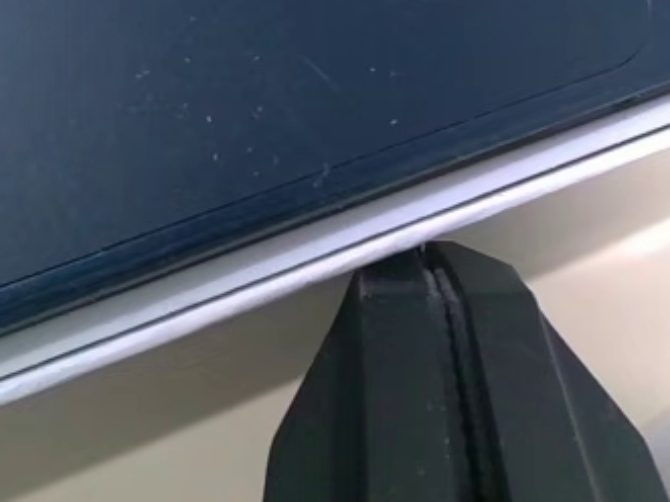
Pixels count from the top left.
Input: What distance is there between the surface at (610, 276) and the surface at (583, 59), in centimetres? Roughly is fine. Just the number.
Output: 5
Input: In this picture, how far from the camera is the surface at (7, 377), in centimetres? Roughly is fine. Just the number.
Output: 8
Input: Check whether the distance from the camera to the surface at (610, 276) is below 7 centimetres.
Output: No.
